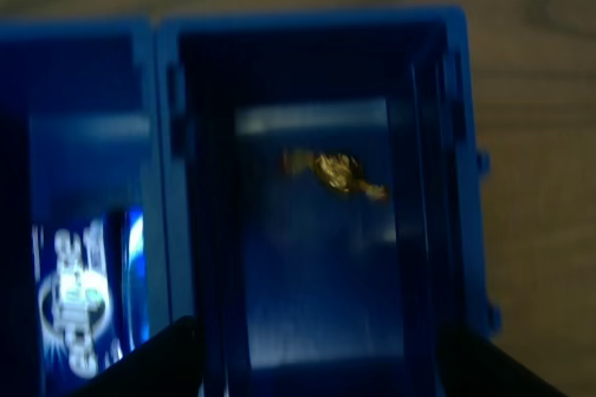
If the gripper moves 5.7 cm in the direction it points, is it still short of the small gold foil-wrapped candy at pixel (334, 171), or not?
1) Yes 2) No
1

